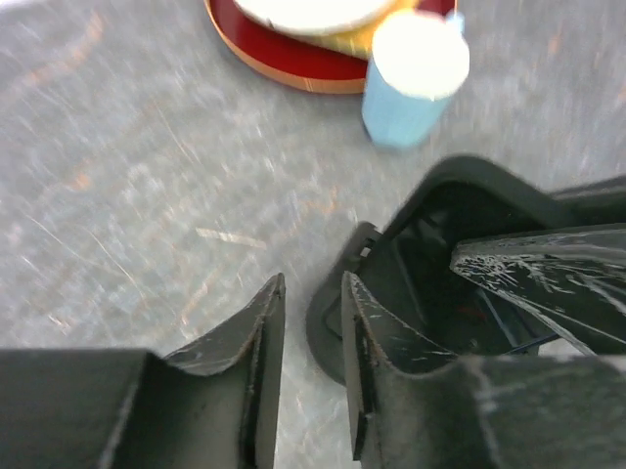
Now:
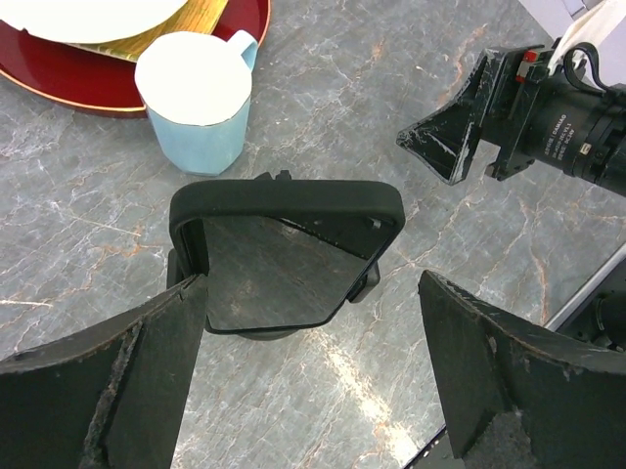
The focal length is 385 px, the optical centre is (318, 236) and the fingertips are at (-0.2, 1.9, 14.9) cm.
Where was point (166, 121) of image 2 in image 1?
[397, 94]
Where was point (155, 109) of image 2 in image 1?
[389, 83]
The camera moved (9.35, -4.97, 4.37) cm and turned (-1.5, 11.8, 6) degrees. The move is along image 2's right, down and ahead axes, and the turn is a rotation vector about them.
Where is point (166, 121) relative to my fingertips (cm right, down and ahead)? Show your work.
Match in image 1: (397, 94)
Lens distortion: small
Corrected for the turn = (397, 94) rotated by (1.5, -11.8, -6) degrees = (302, 82)
Shift in x = 302 − 166 = 136 px
Pixels from centre = 302 − 318 = -16 px
Depth = (focal length × move right − pixels from centre × move ahead) / shift = (385 × 9.35 − (-16) × 4.37) / 136 = (3599.75 − (-69.92)) / 136 = 3669.67 / 136 = 27.0 cm
Right of the camera = (x − centre x) × depth / focal length = (166 − 318) × 27.0 / 385 = -10.7 cm
Down from the camera = (y − centre y) × depth / focal length = (121 − 236) × 27.0 / 385 = -8.1 cm
Offset = (right, down, depth) − fingertips = (-10.7, -8.1, 27.0) − (-0.2, 1.9, 14.9) = (-10.5, -10.0, 12.1) cm
Is that point where the fingertips would close? no
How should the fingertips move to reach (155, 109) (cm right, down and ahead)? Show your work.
Match in image 1: (389, 83)
Lens distortion: small
Corrected for the turn = (389, 83) rotated by (1.5, -11.8, -6) degrees = (293, 71)
Shift in x = 293 − 155 = 138 px
Pixels from centre = 293 − 318 = -25 px
Depth = (focal length × move right − pixels from centre × move ahead) / shift = (385 × 9.35 − (-25) × 4.37) / 138 = (3599.75 − (-109.25)) / 138 = 3709 / 138 = 26.9 cm
Right of the camera ≈ -11.6 cm
Down from the camera ≈ -8.9 cm
Offset = (right, down, depth) − fingertips = (-11.6, -8.9, 26.9) − (-0.2, 1.9, 14.9) = (-11.4, -10.8, 12.0) cm
Is that point where the fingertips would close? no
